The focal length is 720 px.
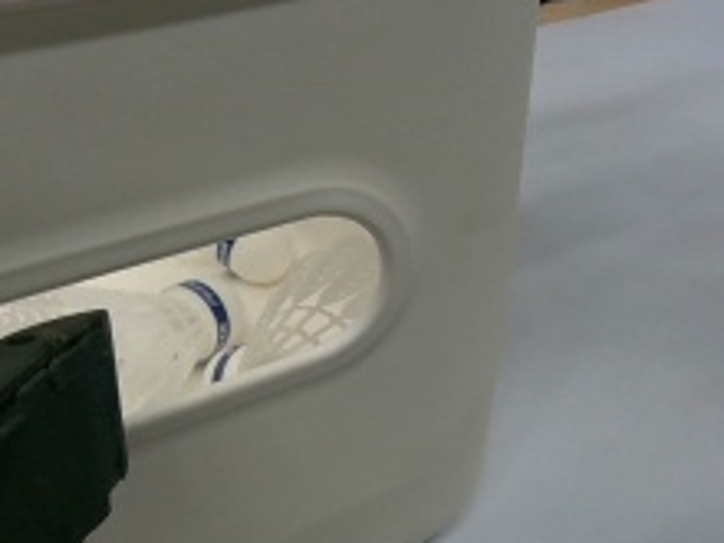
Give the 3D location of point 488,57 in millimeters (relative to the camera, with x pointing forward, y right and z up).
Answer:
(130, 23, 38)

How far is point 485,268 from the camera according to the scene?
0.15 metres

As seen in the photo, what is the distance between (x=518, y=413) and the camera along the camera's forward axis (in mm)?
224

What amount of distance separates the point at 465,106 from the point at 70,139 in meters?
0.07

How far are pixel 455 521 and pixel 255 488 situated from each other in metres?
0.07

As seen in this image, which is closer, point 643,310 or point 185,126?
point 185,126

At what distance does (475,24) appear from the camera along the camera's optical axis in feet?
0.41

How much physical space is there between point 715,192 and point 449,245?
23.8cm

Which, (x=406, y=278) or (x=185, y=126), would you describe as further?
(x=406, y=278)

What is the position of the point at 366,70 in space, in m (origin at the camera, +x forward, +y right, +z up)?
(0.118, 0.001, 0.032)

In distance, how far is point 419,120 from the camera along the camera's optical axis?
0.420 feet

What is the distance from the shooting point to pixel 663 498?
19.5 centimetres

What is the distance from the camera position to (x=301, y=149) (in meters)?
0.12

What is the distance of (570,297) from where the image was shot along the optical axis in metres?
0.27

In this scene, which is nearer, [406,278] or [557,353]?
[406,278]

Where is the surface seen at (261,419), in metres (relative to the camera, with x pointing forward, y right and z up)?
(0.139, -0.019, -0.029)

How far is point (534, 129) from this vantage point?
1.275ft

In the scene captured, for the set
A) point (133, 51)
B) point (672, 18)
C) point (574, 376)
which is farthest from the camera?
point (672, 18)

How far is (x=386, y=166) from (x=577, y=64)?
0.38m

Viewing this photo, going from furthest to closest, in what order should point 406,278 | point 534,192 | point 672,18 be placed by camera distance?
1. point 672,18
2. point 534,192
3. point 406,278

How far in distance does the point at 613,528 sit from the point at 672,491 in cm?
2.3

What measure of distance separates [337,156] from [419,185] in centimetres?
1.9

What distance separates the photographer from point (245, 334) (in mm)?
255
